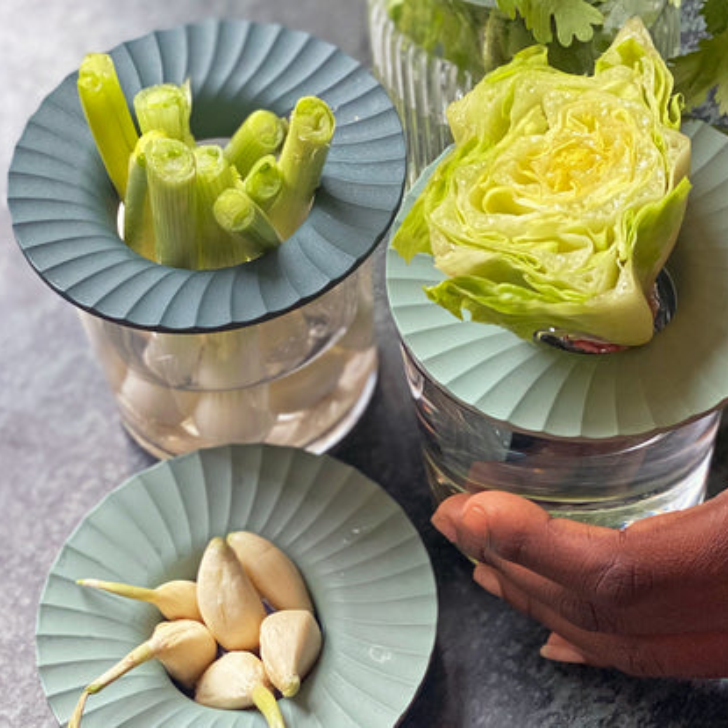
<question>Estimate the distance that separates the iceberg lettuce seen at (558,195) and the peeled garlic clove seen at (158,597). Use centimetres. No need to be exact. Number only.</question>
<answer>16</answer>
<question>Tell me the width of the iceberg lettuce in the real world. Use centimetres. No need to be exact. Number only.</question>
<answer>8</answer>
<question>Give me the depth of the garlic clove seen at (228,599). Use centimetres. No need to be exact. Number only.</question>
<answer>52</answer>
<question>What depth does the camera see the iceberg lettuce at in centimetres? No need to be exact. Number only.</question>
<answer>47</answer>
